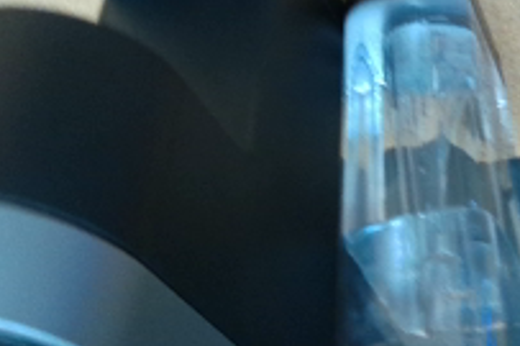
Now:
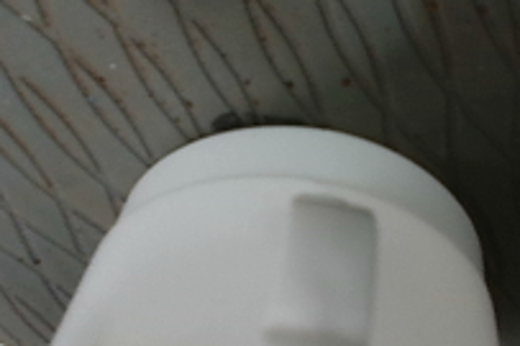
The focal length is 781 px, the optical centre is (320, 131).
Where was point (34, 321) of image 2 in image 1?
out of view
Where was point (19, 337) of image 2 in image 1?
out of view
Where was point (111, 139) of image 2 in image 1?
out of view
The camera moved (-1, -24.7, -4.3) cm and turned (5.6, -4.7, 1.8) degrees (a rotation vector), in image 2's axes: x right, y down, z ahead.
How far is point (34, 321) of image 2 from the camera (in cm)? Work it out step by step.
Same point in image 1: out of view, so can't triangulate
Depth by eye ≈ 16.0 cm
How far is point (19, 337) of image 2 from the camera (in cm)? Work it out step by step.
Same point in image 1: out of view, so can't triangulate
Depth by eye ≈ 16.3 cm
